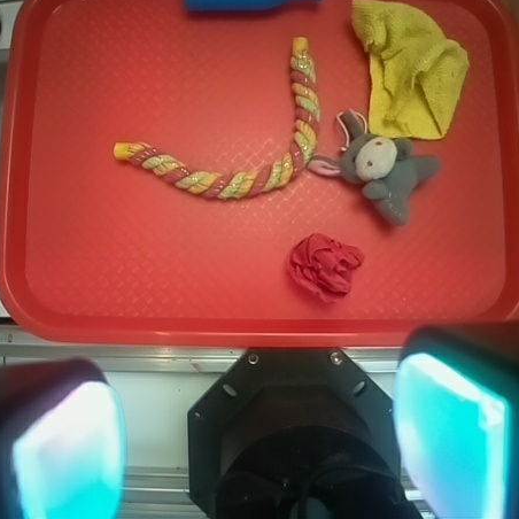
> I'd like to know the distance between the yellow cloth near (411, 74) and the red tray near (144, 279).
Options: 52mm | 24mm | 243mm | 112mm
243mm
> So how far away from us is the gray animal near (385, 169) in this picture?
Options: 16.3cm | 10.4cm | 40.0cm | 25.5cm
25.5cm
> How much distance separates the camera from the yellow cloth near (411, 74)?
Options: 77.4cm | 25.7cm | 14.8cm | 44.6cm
25.7cm
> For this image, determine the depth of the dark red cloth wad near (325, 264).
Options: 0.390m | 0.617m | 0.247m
0.247m
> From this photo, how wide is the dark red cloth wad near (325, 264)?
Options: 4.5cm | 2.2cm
4.5cm
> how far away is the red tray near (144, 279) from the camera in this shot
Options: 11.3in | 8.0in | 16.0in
11.3in
